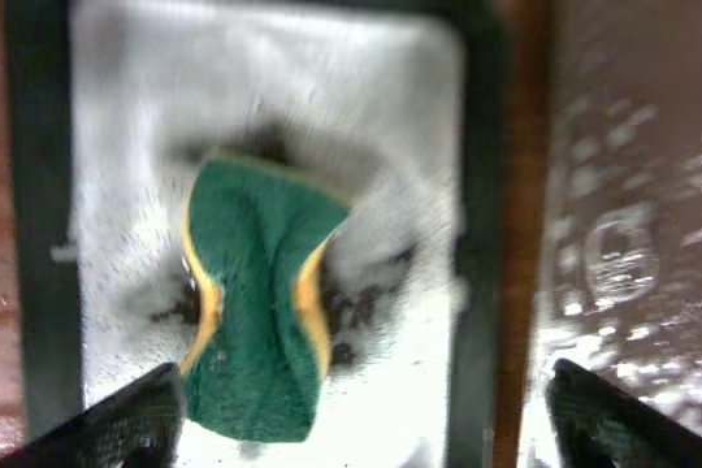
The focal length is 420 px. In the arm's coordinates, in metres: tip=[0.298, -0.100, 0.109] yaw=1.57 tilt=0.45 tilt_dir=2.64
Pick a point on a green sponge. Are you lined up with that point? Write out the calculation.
Green sponge: at (261, 216)
Spot straight below the gripper: (319, 294)
Gap right in the picture ≈ -0.025 m
Gap up in the picture ≈ 0.036 m
Picture right, in the arm's axes = (cos(yaw), sin(yaw)) = (cos(1.57), sin(1.57)) = (0.001, 1.000)
Picture up, in the arm's axes = (-sin(yaw), cos(yaw)) = (-1.000, 0.001)
Move = gap right × picture right + gap up × picture up = -0.025 × (0.001, 1.000) + 0.036 × (-1.000, 0.001) = (-0.036, -0.025) m
Target = tip + move = (0.298, -0.100) + (-0.036, -0.025) = (0.262, -0.125) m
Distance to move = √((-0.036)² + (-0.025)²) = 0.044 m
Lined up (within 0.02 m)? 0.044 ≥ 0.02, so no
